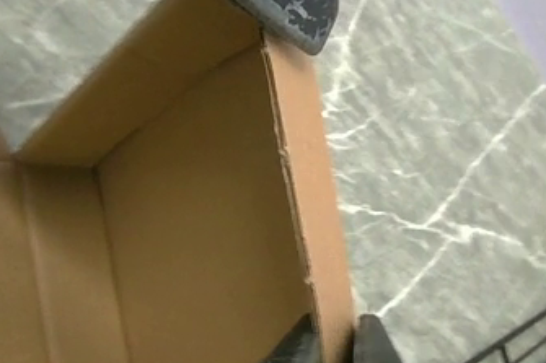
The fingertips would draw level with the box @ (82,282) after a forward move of 0.06 m.
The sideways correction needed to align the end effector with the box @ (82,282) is 0.10 m to the left.
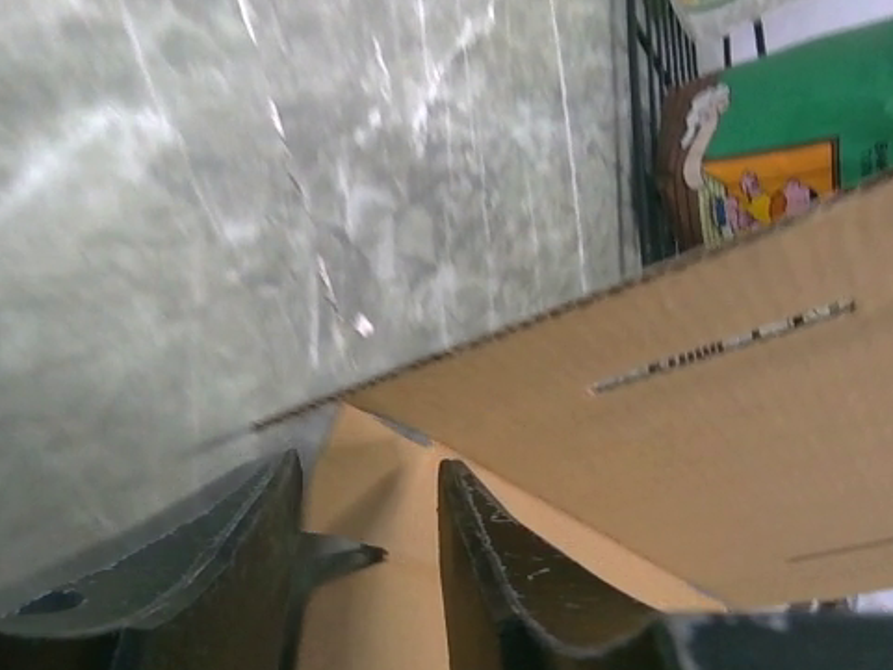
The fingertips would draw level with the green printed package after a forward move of 0.21 m.
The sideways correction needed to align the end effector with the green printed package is 0.17 m to the right.
